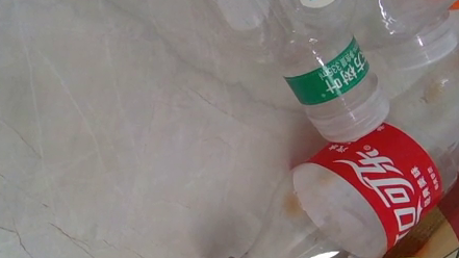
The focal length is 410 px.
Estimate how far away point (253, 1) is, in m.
0.173
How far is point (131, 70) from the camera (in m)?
0.205
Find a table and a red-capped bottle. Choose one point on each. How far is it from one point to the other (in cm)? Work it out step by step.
Table: at (10, 84), depth ≈ 18.4 cm
Red-capped bottle: at (342, 209), depth ≈ 19.5 cm
Gap in the image plane ≈ 16.5 cm
Depth gap = 19.5 − 18.4 = 1.1 cm
Total distance = √(gap in the image plane² + depth gap²) = √(16.5² + 1.1²) = 16.5 cm
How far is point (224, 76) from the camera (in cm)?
22.6
